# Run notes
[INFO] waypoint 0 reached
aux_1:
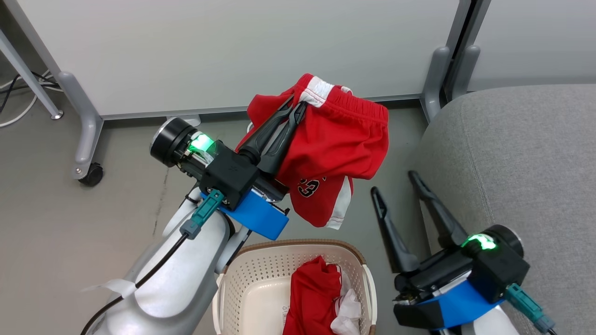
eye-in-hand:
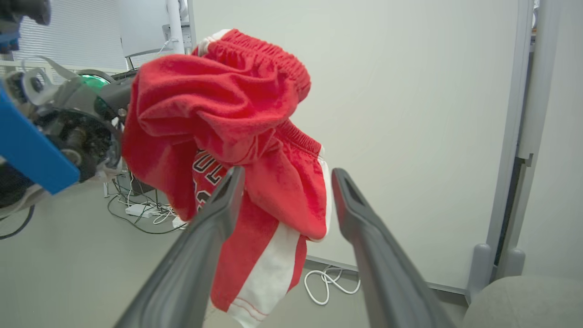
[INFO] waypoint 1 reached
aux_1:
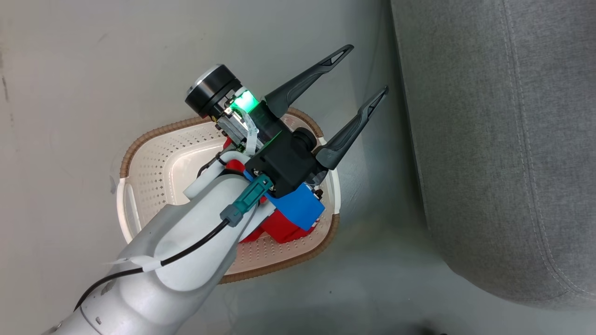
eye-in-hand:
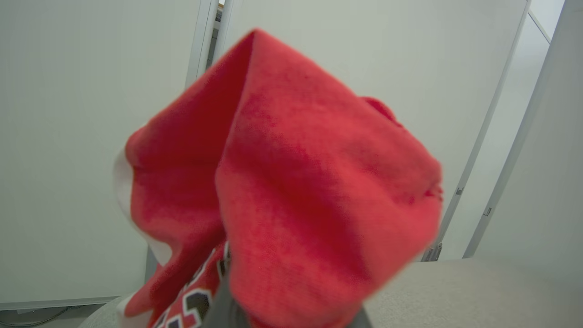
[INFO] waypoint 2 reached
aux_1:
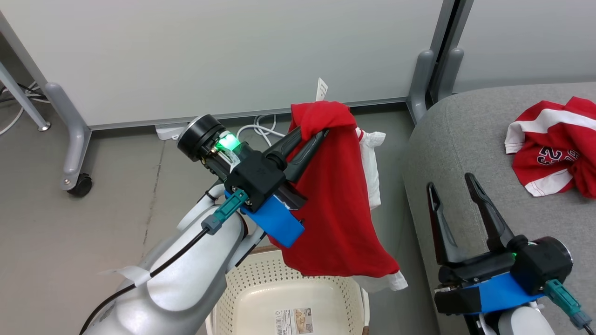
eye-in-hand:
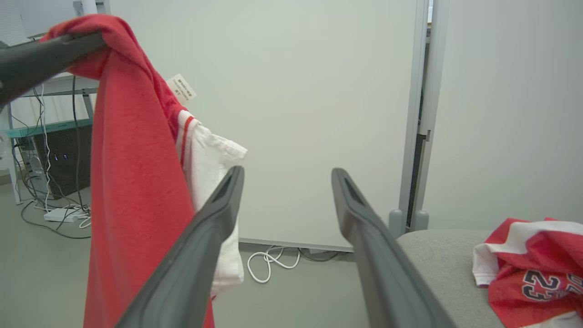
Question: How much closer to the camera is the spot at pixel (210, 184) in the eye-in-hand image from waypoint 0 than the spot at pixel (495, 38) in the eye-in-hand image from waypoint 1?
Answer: 63.2 centimeters.

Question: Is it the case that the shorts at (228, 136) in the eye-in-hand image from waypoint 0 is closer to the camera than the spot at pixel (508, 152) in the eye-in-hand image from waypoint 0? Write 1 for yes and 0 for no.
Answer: 1

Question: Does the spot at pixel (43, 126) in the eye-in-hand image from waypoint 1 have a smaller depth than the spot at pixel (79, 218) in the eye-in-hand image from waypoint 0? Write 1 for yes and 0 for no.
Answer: 1

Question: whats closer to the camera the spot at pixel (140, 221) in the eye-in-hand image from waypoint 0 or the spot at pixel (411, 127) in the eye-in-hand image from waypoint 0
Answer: The spot at pixel (411, 127) in the eye-in-hand image from waypoint 0.

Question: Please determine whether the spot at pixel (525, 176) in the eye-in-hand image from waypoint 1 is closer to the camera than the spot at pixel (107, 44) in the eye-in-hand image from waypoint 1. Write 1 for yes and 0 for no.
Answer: 0

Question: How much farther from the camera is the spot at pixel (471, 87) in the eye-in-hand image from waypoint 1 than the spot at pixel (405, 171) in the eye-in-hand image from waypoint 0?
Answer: 16.1 centimeters.

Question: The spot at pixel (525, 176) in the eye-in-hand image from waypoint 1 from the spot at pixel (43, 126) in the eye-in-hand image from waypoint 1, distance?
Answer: 132.1 centimeters.

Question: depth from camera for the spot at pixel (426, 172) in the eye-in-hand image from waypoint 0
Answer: 61.7 centimeters.

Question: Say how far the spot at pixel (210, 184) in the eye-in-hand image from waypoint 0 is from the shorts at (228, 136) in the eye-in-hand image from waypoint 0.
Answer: 5.7 centimeters.

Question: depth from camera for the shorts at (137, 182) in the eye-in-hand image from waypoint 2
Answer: 12.7 centimeters.

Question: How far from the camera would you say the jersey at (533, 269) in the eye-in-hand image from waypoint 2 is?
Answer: 23.0 centimeters.

